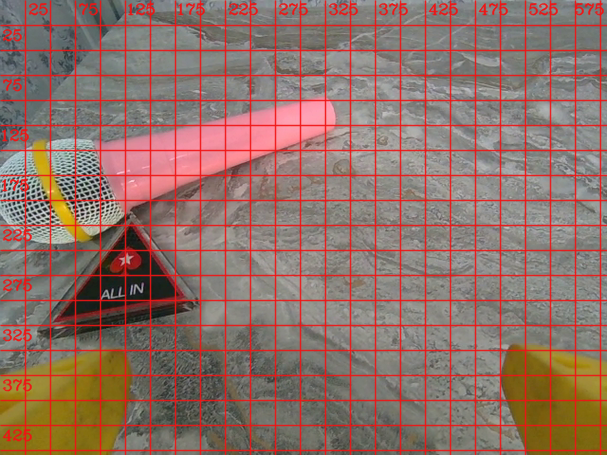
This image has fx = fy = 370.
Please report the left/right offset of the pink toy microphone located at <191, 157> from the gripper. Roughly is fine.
64 mm to the left
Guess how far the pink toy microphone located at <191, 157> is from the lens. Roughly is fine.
~194 mm
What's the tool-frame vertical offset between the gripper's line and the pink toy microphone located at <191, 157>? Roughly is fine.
22 mm up
